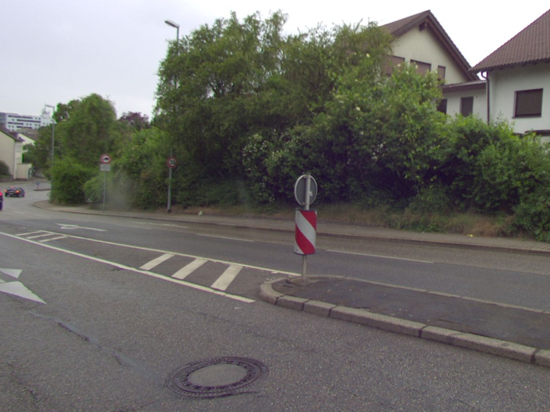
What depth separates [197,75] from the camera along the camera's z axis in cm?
2306

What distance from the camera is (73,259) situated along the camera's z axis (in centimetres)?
1060

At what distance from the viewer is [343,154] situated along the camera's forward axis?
57.8 feet

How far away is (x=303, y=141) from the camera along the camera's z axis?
63.2ft

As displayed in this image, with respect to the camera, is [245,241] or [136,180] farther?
[136,180]

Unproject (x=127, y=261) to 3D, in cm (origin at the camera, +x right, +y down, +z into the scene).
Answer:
(-286, 104, 1011)

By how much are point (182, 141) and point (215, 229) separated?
19.2ft

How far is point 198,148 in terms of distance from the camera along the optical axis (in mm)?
24663

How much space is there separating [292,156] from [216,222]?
5015 mm

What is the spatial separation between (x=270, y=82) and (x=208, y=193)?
693 cm

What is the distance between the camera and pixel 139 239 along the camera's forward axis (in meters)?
15.2

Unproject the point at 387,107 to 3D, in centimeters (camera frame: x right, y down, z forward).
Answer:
(426, -362, 1773)

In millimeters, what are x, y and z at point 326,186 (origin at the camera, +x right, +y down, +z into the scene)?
(2037, -720, 18849)

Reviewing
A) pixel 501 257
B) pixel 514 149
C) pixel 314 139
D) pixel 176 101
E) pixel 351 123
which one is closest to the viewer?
pixel 501 257

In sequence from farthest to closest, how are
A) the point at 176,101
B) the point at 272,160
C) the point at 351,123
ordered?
1. the point at 176,101
2. the point at 272,160
3. the point at 351,123

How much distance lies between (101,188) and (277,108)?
2048 centimetres

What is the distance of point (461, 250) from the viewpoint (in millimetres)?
12115

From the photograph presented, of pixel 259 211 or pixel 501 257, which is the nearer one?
pixel 501 257

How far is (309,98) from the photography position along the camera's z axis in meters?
19.4

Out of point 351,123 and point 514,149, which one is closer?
point 514,149

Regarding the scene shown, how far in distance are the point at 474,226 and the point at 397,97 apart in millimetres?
5080

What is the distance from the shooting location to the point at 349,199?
18.6 m

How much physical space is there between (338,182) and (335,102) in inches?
119
